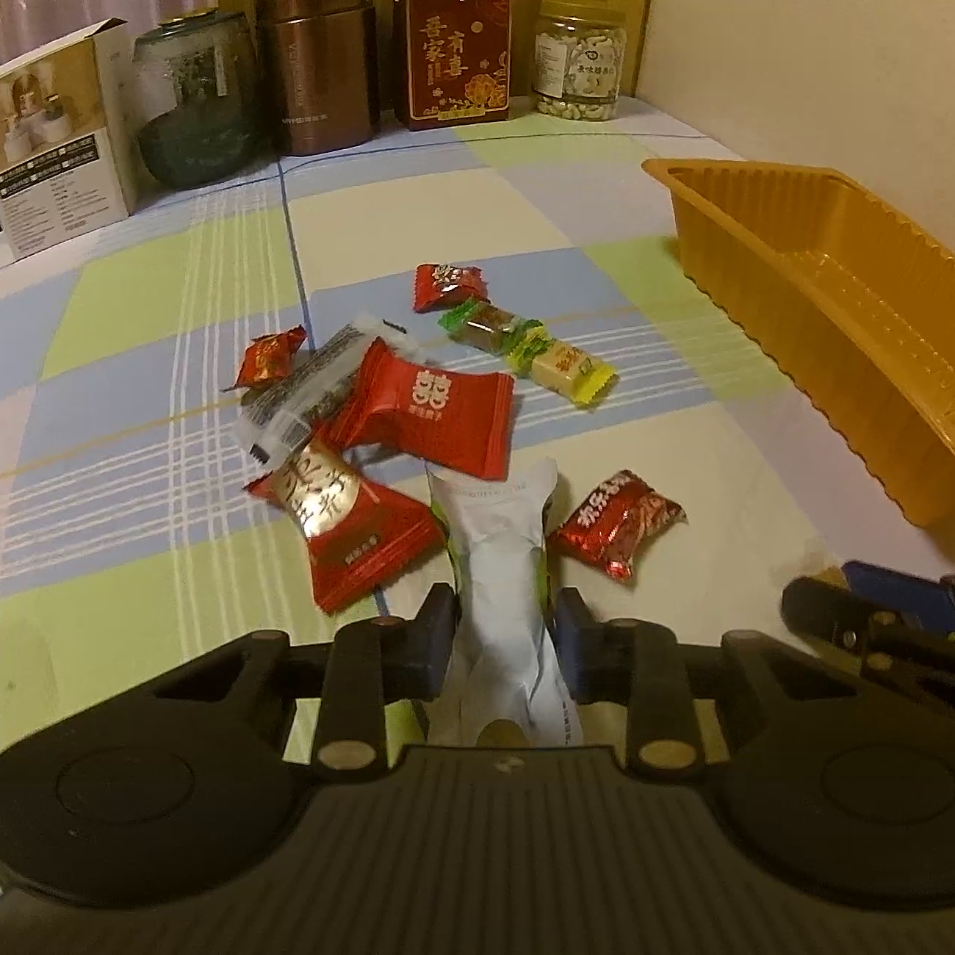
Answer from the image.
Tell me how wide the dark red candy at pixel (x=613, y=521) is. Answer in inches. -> Around 1.1 in across.
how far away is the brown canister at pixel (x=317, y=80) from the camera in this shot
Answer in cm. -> Estimated at 37.6 cm.
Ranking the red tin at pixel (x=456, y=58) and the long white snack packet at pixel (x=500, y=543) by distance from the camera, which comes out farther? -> The red tin is more distant.
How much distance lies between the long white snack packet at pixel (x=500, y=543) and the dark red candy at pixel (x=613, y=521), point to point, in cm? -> Somewhere around 5.1 cm.
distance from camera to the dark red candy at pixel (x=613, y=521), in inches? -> 7.5 in or so.
